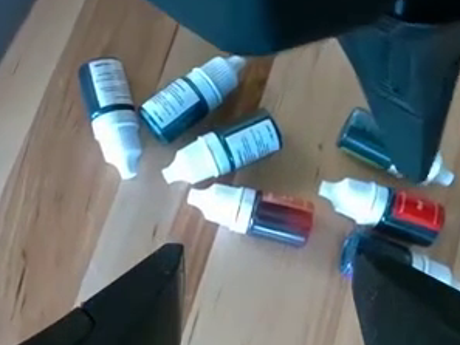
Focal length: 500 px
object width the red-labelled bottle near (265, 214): 1.6 centimeters
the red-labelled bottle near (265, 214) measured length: 4.9 centimeters
